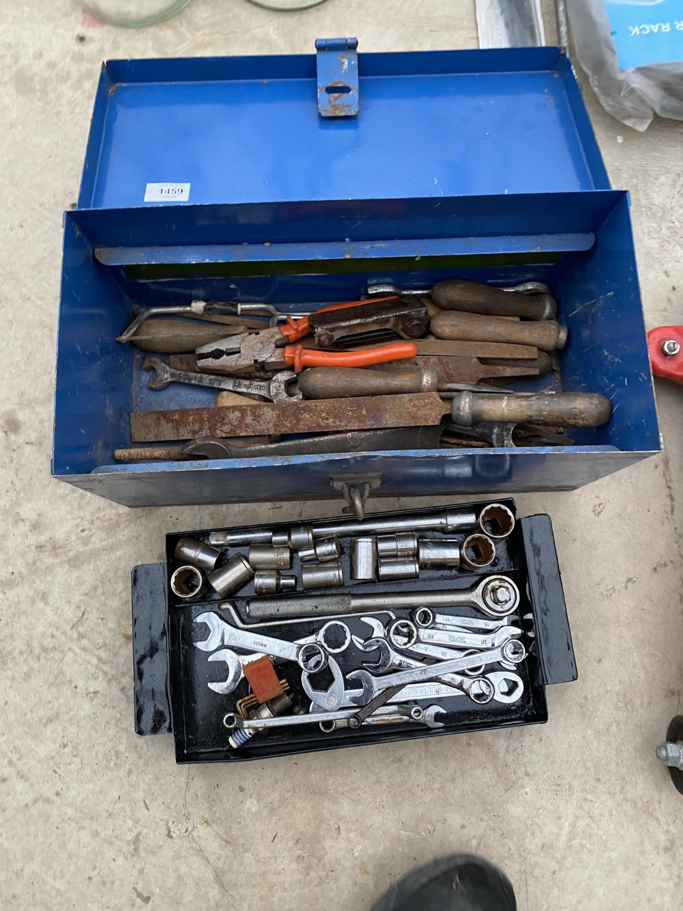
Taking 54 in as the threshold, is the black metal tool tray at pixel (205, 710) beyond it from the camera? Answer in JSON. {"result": false}
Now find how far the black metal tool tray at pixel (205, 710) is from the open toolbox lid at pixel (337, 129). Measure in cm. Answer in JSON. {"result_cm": 48.6}
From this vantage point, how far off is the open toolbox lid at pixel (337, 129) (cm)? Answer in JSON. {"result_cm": 61.4}
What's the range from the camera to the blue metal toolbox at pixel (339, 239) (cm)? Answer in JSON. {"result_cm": 62.3}
